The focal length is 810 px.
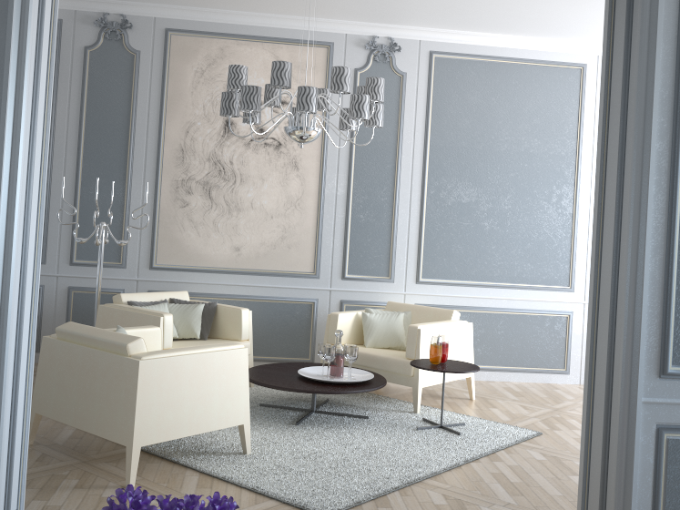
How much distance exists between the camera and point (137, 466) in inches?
152

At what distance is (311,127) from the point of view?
4.77 metres

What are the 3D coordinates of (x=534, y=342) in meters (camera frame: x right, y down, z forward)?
(1.56, 0.70, 6.49)

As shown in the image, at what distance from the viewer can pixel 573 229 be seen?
6468 millimetres

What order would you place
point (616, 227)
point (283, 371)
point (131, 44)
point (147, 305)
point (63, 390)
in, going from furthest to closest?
point (131, 44) → point (147, 305) → point (283, 371) → point (63, 390) → point (616, 227)

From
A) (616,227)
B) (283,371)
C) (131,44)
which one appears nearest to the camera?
(616,227)

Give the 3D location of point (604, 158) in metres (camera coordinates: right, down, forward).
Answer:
(0.98, -0.36, 2.95)

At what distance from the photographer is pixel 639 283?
9.02ft

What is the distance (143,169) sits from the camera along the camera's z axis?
613 cm

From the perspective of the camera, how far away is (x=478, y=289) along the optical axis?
642 cm

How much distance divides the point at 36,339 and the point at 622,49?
481 centimetres

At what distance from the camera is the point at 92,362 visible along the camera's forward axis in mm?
3804

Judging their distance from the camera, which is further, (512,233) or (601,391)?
(512,233)

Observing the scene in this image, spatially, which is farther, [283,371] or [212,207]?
[212,207]

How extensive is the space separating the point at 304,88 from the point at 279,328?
95.5 inches

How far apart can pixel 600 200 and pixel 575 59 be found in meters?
3.82

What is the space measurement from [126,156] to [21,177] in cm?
364

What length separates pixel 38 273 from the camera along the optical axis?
2790 millimetres

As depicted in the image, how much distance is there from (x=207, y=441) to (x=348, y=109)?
221 cm

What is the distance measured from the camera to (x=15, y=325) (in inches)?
103

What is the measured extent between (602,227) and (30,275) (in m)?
2.03

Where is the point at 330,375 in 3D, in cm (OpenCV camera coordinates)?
(-5, 73, 499)

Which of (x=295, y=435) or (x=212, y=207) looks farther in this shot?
(x=212, y=207)
